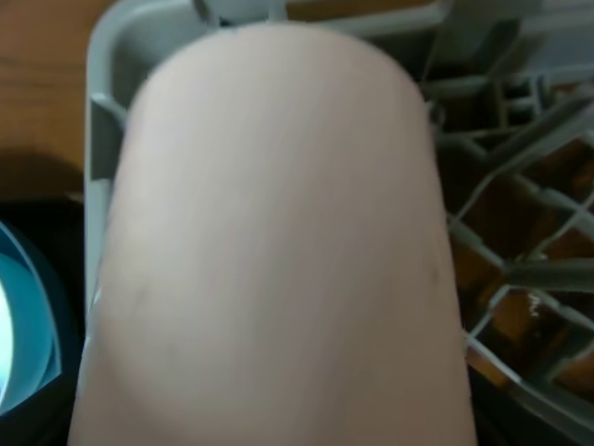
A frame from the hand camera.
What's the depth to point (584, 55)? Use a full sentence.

From the lens, point (584, 55) is about 7.2 inches away.

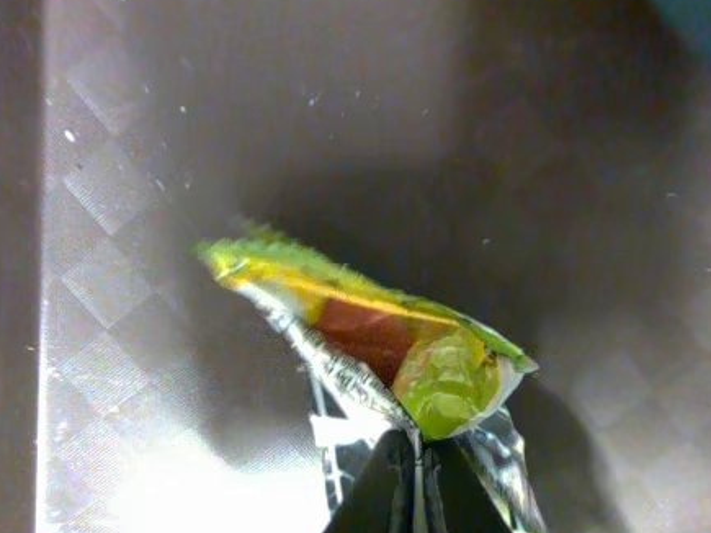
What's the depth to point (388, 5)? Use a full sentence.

From the lens, point (388, 5) is about 3.6 inches away.

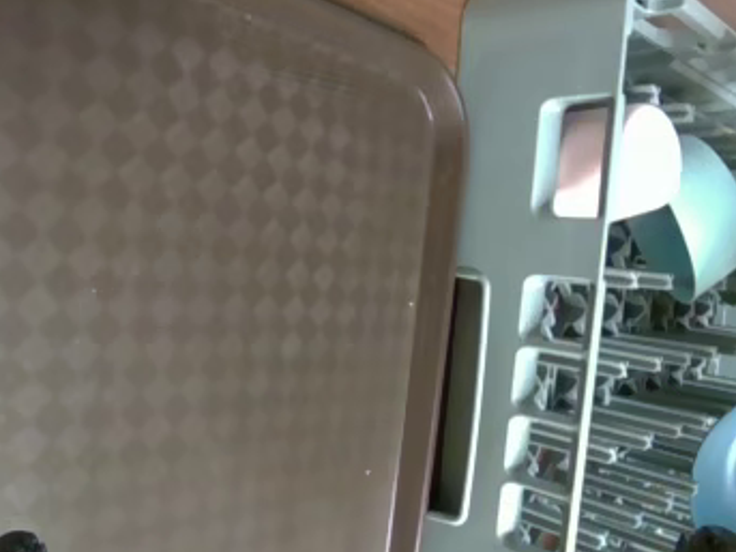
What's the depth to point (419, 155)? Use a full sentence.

From the lens, point (419, 155) is about 15.9 inches away.

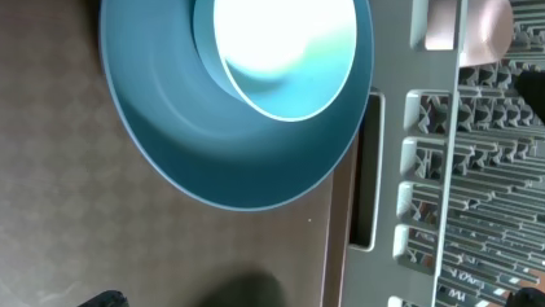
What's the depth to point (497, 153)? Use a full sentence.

From the lens, point (497, 153) is about 21.6 inches away.

